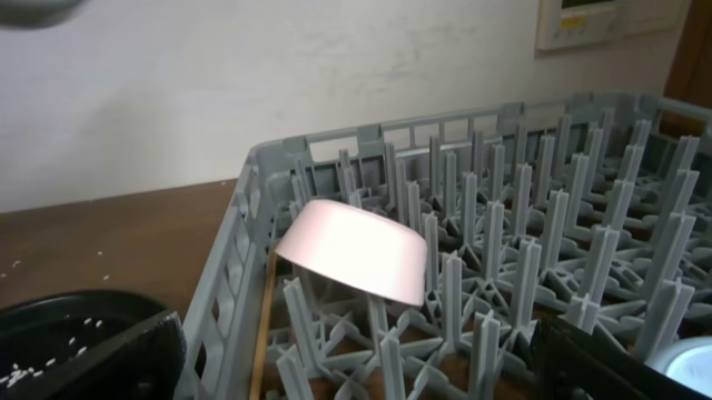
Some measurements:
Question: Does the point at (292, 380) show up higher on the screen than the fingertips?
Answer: No.

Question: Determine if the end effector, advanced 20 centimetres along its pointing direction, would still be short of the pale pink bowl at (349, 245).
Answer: No.

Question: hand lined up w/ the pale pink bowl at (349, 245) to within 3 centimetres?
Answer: No.

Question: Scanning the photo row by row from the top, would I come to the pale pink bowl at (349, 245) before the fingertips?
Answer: Yes.

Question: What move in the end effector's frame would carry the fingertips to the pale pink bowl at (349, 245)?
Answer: 0.3 centimetres left, 5.4 centimetres down, 13.0 centimetres forward.

